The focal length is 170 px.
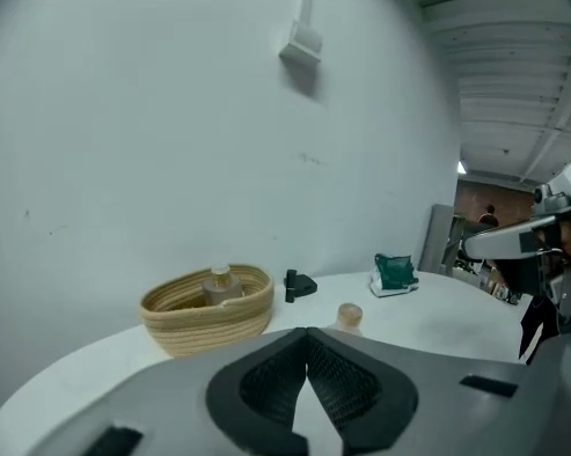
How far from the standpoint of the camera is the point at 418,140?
2.237 ft

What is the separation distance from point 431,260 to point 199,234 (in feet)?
4.255

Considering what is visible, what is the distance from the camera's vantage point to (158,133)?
9.73 inches

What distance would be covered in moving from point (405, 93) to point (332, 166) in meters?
0.593

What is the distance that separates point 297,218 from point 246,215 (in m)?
0.127

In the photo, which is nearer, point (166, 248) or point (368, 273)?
point (166, 248)

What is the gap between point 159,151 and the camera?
0.255m

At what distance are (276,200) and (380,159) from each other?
42.8 centimetres

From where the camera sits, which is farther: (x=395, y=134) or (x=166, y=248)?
(x=395, y=134)

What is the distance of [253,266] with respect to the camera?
0.349 metres

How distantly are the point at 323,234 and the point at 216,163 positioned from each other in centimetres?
32.1

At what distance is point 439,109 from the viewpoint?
79.6 centimetres

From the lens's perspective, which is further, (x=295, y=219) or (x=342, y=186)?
(x=342, y=186)

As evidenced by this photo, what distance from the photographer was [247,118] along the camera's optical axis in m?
0.316

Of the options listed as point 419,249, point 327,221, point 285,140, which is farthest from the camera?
point 419,249

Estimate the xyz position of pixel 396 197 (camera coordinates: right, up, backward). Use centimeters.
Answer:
(46.7, 13.9, -65.3)

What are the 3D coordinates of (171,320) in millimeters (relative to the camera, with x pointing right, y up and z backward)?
(-155, -119, -197)

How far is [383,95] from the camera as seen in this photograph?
1.624 feet

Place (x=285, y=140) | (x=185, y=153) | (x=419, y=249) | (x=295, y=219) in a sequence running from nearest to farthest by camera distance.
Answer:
(x=185, y=153) → (x=285, y=140) → (x=295, y=219) → (x=419, y=249)

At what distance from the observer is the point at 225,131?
0.303 metres

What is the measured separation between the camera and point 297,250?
0.445 meters

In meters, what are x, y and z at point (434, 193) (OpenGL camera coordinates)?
(0.995, 0.254, -0.932)

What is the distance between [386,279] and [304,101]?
480mm
